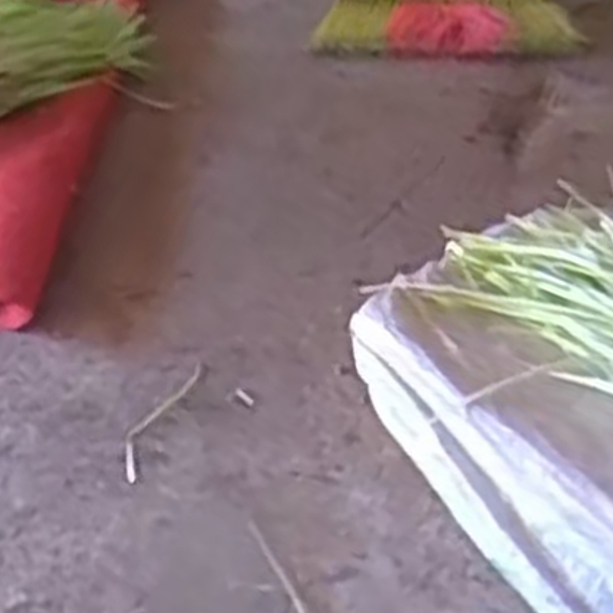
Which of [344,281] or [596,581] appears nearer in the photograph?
[596,581]

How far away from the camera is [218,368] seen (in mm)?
1246

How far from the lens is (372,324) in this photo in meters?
1.068

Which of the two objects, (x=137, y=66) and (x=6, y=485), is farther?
(x=137, y=66)

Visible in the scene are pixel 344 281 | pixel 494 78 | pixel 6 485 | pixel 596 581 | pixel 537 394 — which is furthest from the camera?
pixel 494 78

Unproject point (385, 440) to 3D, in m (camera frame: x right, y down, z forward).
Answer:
(0.075, 0.128, 1.125)

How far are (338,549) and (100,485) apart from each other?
238 millimetres

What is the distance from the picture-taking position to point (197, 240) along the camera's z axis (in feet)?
4.745

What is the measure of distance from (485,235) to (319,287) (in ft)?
0.877

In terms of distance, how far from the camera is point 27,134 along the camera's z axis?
5.134ft

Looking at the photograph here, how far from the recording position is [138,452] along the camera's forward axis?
1.134 metres

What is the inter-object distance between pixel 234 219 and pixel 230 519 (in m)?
0.514

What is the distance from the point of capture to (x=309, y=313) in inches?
51.36

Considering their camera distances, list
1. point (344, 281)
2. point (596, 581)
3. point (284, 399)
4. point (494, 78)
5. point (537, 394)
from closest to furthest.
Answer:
point (596, 581) → point (537, 394) → point (284, 399) → point (344, 281) → point (494, 78)

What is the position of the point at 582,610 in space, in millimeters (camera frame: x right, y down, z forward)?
(203, 225, 882)

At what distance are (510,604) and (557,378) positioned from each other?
0.192 m

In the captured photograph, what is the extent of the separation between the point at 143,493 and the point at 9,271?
0.343 m

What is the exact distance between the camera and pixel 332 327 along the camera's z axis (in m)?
1.277

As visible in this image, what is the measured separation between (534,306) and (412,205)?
0.459m

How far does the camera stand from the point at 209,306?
1.327 m

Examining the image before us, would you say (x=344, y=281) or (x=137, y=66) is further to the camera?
(x=137, y=66)

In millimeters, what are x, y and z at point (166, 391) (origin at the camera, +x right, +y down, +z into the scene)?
(-146, 89, 1209)

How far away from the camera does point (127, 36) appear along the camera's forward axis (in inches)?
71.23
